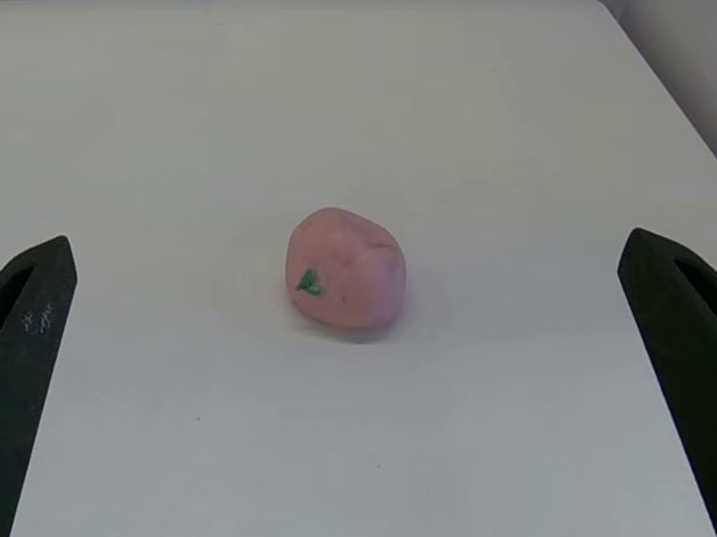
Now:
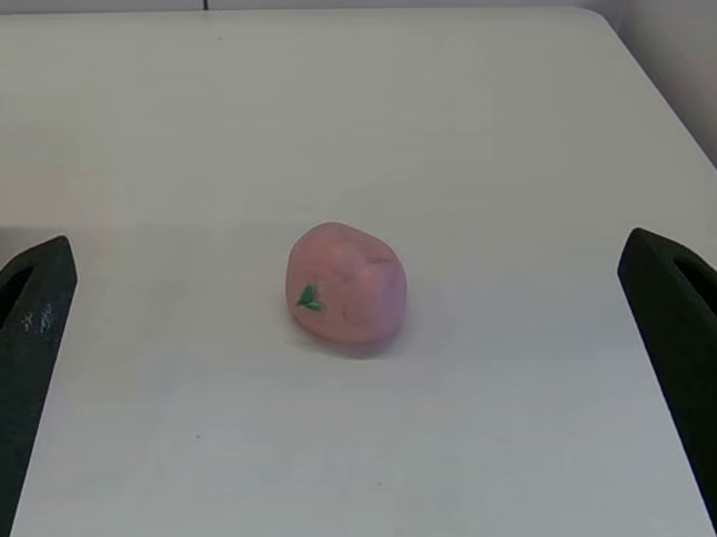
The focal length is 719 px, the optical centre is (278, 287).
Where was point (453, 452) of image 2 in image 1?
[451, 437]
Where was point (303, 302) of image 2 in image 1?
[303, 286]
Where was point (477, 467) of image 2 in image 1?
[475, 452]
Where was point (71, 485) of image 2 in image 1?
[72, 469]
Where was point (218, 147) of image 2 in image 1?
[217, 134]
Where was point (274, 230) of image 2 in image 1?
[274, 217]
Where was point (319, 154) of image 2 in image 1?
[318, 142]
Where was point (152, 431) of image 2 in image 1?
[152, 416]
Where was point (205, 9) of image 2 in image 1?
out of view
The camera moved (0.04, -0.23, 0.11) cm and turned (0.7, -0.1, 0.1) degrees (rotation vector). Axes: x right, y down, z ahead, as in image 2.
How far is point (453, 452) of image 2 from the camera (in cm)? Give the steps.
In image 1: (451, 437)
Lens distortion: small
Corrected for the turn = (451, 437) rotated by (-0.7, 0.1, -0.1) degrees = (453, 446)
Parallax in y = 446 - 452 = -6 px, too small to triangulate
Estimated depth: about 29.3 cm
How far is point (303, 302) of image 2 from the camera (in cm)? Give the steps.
In image 1: (303, 286)
Lens distortion: small
Corrected for the turn = (303, 286) rotated by (-0.7, 0.1, -0.1) degrees = (304, 295)
Parallax in y = 295 - 302 = -7 px, too small to triangulate
Estimated depth: about 32.7 cm
